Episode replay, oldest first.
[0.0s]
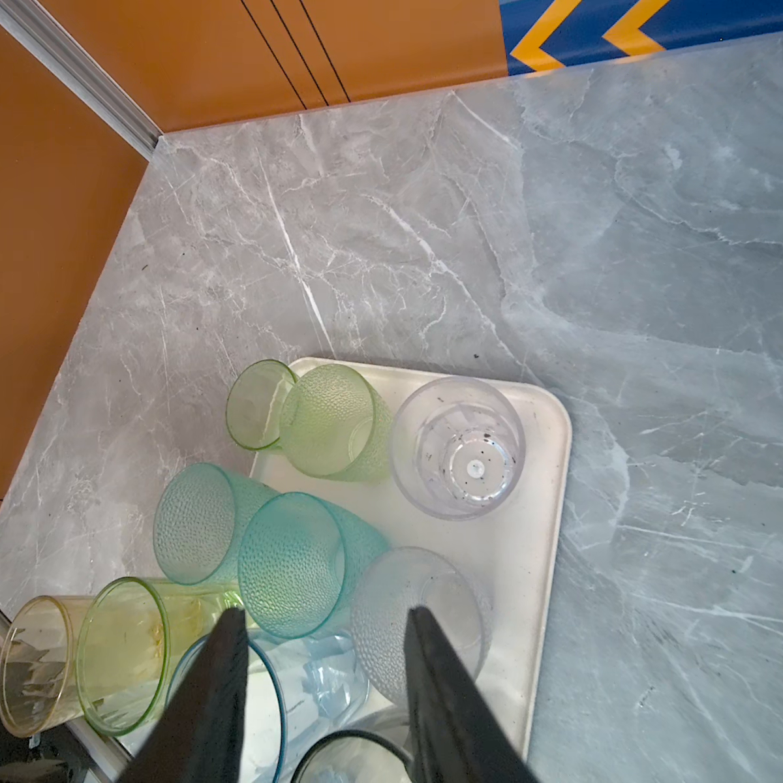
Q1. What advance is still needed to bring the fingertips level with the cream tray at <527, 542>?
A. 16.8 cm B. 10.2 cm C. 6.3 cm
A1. A

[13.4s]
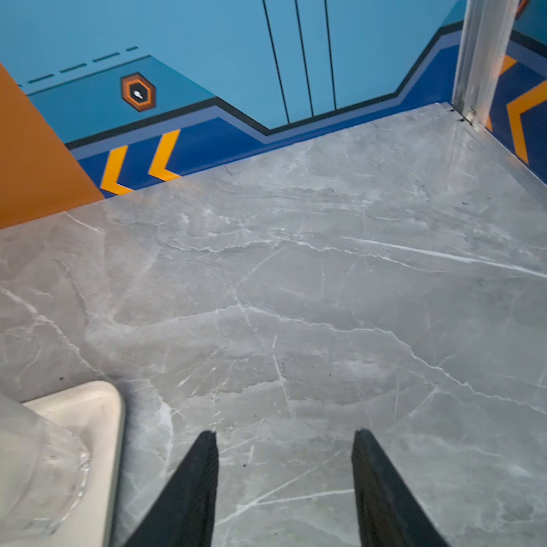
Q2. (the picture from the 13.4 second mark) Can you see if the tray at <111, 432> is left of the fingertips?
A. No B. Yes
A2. B

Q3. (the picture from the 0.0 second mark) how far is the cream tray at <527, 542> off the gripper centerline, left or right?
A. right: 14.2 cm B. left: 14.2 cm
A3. A

